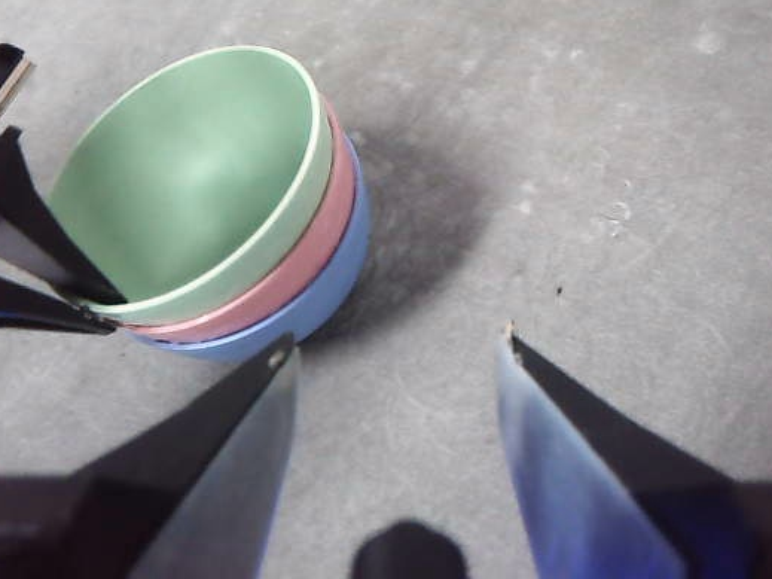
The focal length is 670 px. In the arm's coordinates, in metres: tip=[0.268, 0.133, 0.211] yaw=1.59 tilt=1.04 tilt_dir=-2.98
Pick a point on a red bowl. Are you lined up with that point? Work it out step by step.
Red bowl: pixel (338, 212)
Where the gripper would land, going straight down: (499, 556)
Offset right in the picture ≈ -0.053 m
Offset up in the picture ≈ 0.126 m
Picture right, in the arm's axes = (cos(yaw), sin(yaw)) = (cos(1.59), sin(1.59)) = (-0.019, 1.000)
Picture up, in the arm's axes = (-sin(yaw), cos(yaw)) = (-1.000, -0.019)
Move = offset right × picture right + offset up × picture up = -0.053 × (-0.019, 1.000) + 0.126 × (-1.000, -0.019) = (-0.125, -0.055) m
New position = tip + move = (0.268, 0.133) + (-0.125, -0.055) = (0.143, 0.078) m
Length of the move = √((-0.125)² + (-0.055)²) = 0.137 m
Lined up (within 0.02 m)? 0.137 ≥ 0.02, so no
